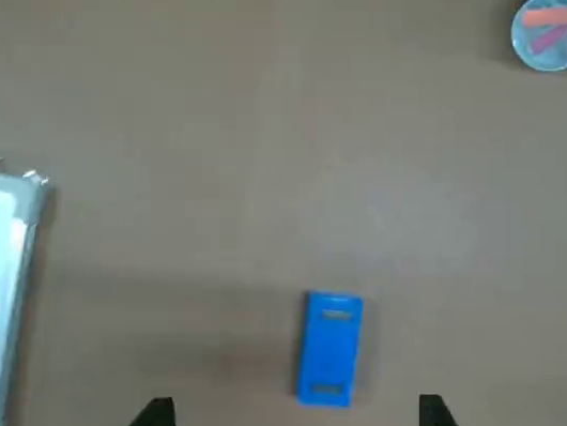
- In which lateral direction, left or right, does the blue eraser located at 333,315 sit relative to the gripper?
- Right, I think.
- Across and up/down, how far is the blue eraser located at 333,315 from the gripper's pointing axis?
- Move the gripper 0.017 m right and 0.032 m down.
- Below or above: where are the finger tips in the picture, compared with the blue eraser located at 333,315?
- In the picture, the finger tips are below the blue eraser located at 333,315.
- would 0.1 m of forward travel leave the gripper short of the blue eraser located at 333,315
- yes
